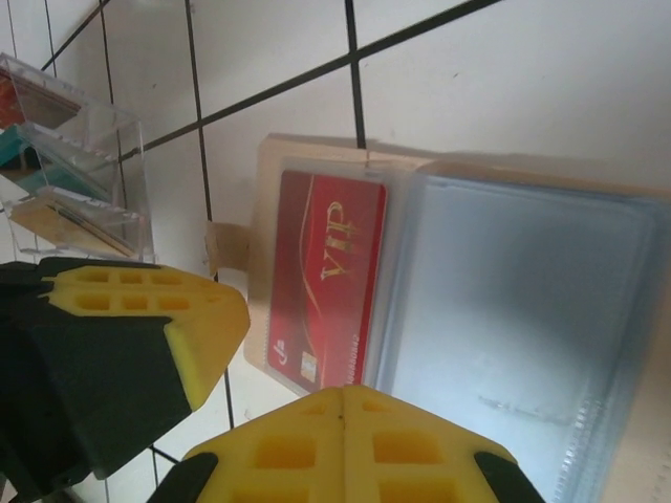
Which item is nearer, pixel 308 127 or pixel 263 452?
pixel 263 452

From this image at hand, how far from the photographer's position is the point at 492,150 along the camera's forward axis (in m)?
0.118

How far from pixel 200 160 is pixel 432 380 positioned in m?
0.157

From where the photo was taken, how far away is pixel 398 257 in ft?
0.444

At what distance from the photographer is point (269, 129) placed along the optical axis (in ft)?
0.581

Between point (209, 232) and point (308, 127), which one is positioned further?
point (209, 232)

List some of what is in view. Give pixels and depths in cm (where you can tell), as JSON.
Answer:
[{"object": "clear plastic tray", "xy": [73, 168]}, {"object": "red card", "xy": [325, 272], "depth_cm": 15.5}]

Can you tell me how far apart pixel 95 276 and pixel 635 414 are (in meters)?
0.168

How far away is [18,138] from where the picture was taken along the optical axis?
8.52 inches

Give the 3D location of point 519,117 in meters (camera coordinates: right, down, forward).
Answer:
(0.050, -0.038, 0.113)

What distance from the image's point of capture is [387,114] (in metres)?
0.139

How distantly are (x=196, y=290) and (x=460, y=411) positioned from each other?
99 millimetres

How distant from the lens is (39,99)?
21.9 centimetres

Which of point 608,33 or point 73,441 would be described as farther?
point 73,441

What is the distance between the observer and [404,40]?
0.133 meters

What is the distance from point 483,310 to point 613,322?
0.103 ft

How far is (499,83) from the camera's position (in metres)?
0.115

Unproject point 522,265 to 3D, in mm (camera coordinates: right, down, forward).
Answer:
(50, 3, 111)
